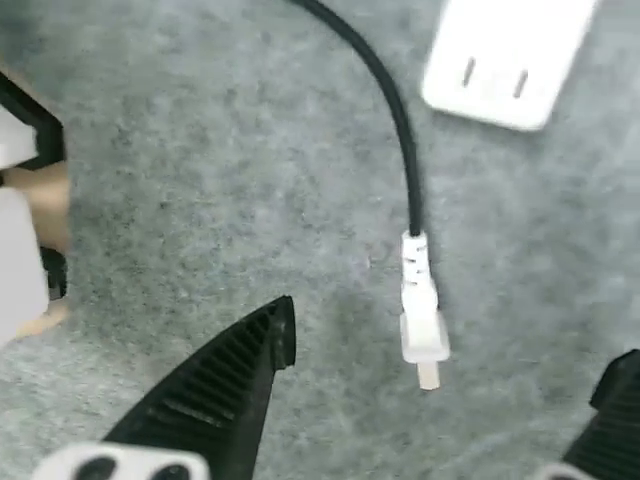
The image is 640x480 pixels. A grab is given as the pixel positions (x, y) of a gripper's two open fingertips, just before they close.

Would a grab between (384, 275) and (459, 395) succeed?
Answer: No

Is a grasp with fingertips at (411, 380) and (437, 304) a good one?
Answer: No

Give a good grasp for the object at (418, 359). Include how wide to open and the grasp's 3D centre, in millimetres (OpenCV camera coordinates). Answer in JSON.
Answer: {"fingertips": [[337, 325], [516, 329]], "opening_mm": 61, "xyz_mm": [33, 30, 156]}

